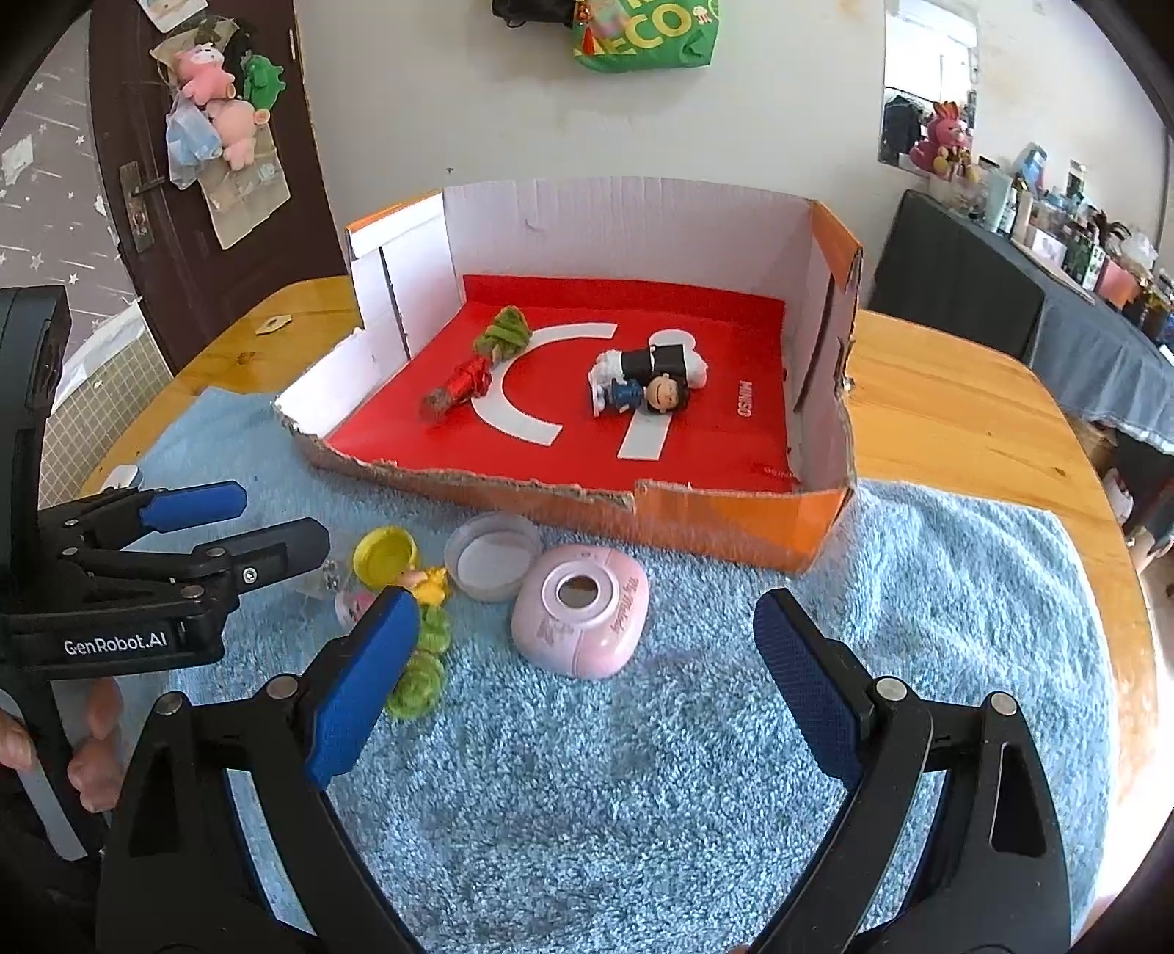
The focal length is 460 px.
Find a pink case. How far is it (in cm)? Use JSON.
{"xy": [580, 630], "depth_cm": 14.4}
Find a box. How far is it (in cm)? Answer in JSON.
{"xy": [748, 276], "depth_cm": 28.3}
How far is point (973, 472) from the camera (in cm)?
21.1
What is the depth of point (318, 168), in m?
1.176
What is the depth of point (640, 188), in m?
0.270
